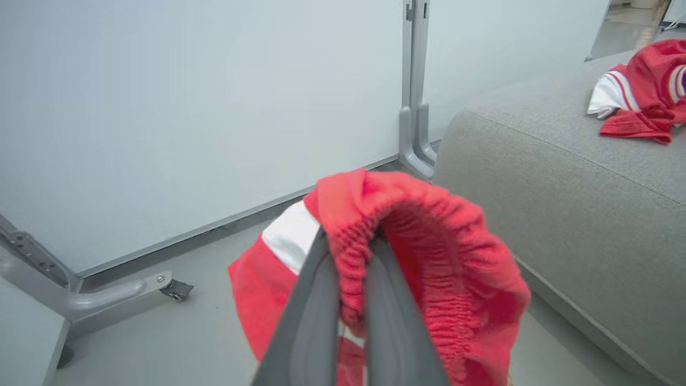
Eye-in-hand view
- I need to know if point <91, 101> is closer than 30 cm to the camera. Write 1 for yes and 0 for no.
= 0
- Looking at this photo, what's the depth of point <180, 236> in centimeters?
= 67
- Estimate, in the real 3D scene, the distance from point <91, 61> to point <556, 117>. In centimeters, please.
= 79
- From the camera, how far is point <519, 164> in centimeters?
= 42
